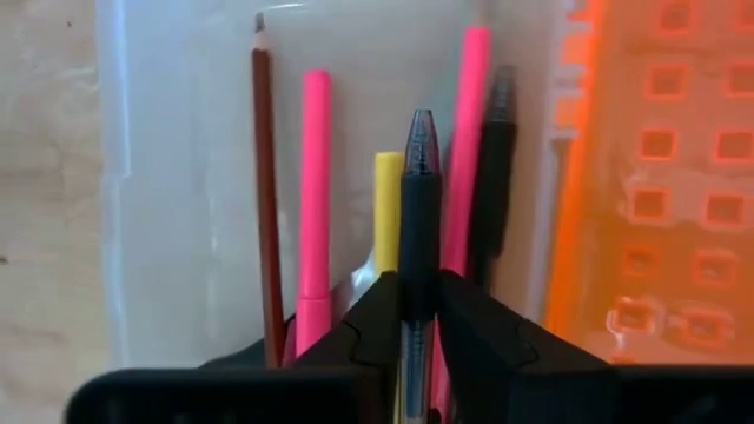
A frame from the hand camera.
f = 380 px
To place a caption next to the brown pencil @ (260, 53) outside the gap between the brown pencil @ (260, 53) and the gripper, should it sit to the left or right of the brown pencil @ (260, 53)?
left
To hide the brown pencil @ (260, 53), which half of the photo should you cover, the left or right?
left
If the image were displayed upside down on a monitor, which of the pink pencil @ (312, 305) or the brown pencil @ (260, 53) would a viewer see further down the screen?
the brown pencil
